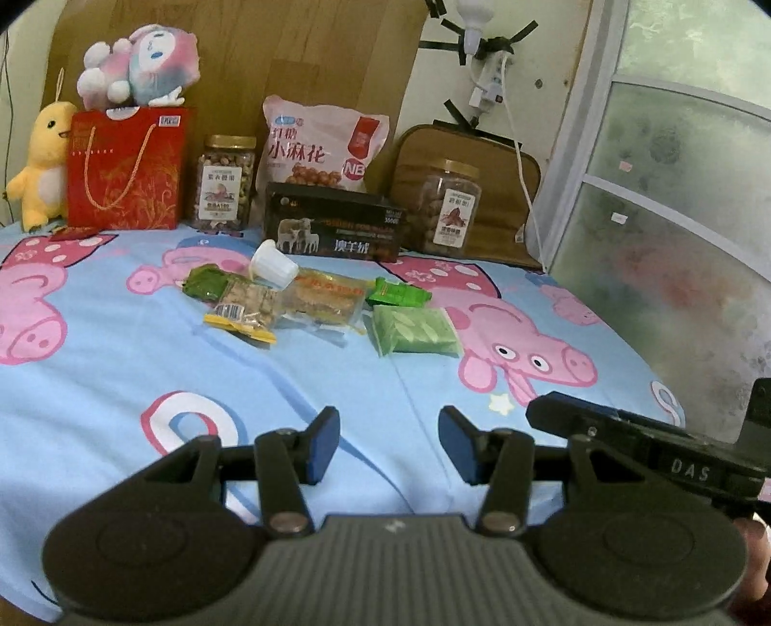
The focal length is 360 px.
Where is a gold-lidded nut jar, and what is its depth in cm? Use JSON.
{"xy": [226, 163], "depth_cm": 46.8}
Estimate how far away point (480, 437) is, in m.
0.104
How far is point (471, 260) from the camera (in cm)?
65.7
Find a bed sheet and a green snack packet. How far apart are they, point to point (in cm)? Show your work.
Bed sheet: pixel (113, 370), depth ≈ 21.1 cm
Green snack packet: pixel (403, 329), depth ≈ 33.0 cm
Difference across the image ≈ 22.3 cm
Depth difference = 33.0 − 21.1 = 11.9 cm
Straight-line distance = √(difference across the image² + depth difference²) = √(22.3² + 11.9²) = 25.3 cm
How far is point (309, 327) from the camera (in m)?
0.330
